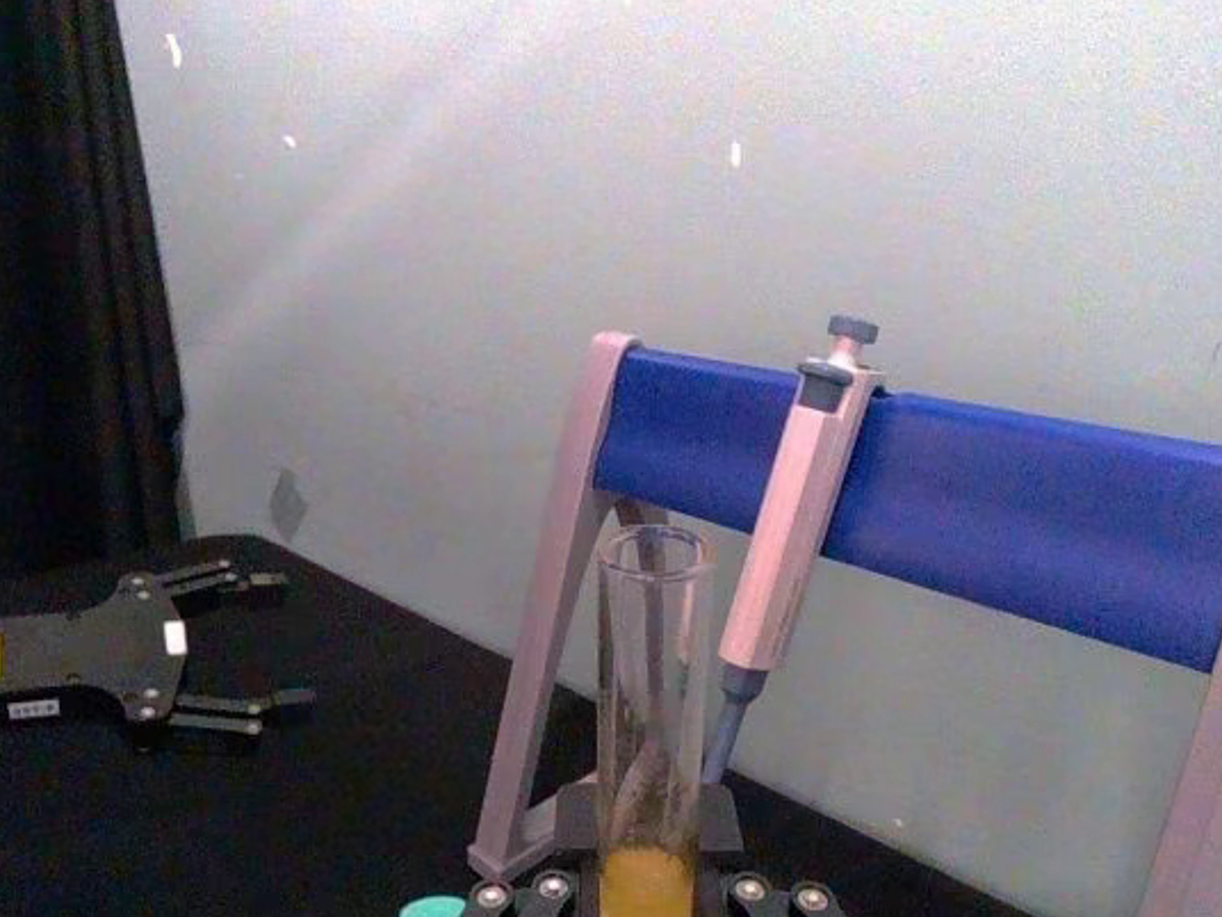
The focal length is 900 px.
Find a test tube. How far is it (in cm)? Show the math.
Location: (637, 893)
Edges: (598, 759), (701, 760)
Size in the image = √((701 − 598)² + (760 − 759)²) = 103 px
Physical size ≈ 1.5 cm
Distance = focal length × physical size / size in the image = 900 × 1.5 / 103 = 13.1 cm
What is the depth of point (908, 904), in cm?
45.8
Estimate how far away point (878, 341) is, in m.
0.449
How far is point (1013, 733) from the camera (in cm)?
44.7
